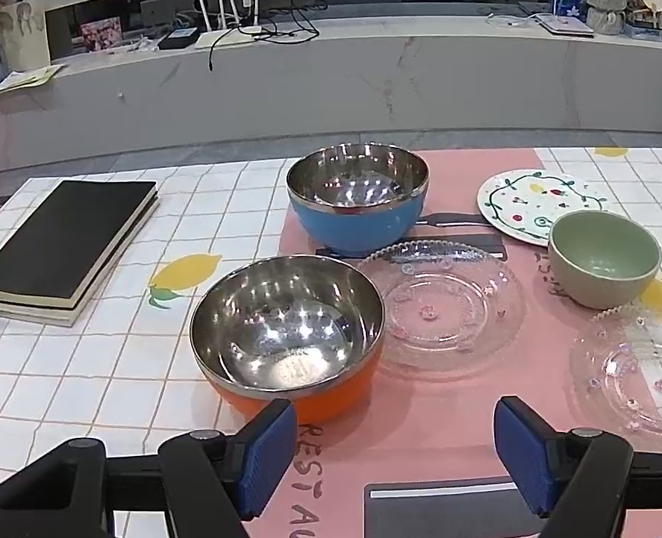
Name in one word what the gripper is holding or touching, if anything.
Nothing
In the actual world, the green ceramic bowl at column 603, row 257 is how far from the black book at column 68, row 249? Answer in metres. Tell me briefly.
Straight line: 0.514 m.
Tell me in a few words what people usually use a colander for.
Draining water from food
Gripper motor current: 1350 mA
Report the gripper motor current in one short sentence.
The gripper motor current is 1350 mA.
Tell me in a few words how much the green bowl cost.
Can't tell from the photo
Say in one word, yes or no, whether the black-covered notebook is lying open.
No
